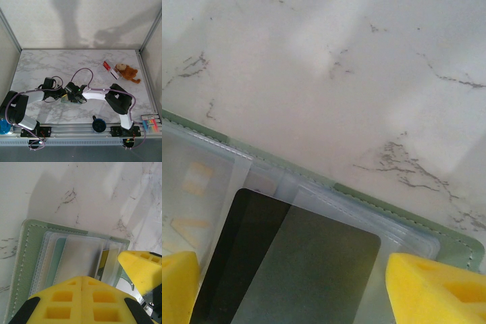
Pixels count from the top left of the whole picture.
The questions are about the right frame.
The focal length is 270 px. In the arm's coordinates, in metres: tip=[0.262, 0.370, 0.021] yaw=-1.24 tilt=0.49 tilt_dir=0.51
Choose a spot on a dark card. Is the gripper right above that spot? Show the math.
Dark card: pixel (298, 263)
Going straight down, the gripper lands at: (294, 262)
Gap right in the image ≈ 0.002 m
Gap up in the image ≈ -0.001 m
Image right, in the arm's axes = (cos(yaw), sin(yaw)) = (cos(-1.24), sin(-1.24)) = (0.325, -0.946)
Image up, in the arm's axes = (-sin(yaw), cos(yaw)) = (0.946, 0.325)
Move = gap right × image right + gap up × image up = 0.002 × (0.325, -0.946) + (-0.001) × (0.946, 0.325) = (0.000, -0.002) m
Target = tip + move = (0.262, 0.370) + (0.000, -0.002) = (0.262, 0.368) m
Length of the move = √(0.000² + (-0.002)²) = 0.002 m
Lined up (within 0.02 m)? 0.002 < 0.02, so yes
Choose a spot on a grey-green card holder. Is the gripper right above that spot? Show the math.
Grey-green card holder: pixel (463, 254)
Going straight down, the gripper lands at: (294, 262)
Gap right in the image ≈ 0.063 m
Gap up in the image ≈ 0.004 m
Image right, in the arm's axes = (cos(yaw), sin(yaw)) = (cos(-1.24), sin(-1.24)) = (0.325, -0.946)
Image up, in the arm's axes = (-sin(yaw), cos(yaw)) = (0.946, 0.325)
Move = gap right × image right + gap up × image up = 0.063 × (0.325, -0.946) + 0.004 × (0.946, 0.325) = (0.024, -0.058) m
Target = tip + move = (0.262, 0.370) + (0.024, -0.058) = (0.286, 0.312) m
Length of the move = √(0.024² + (-0.058)²) = 0.063 m
Lined up (within 0.02 m)? 0.063 ≥ 0.02, so no
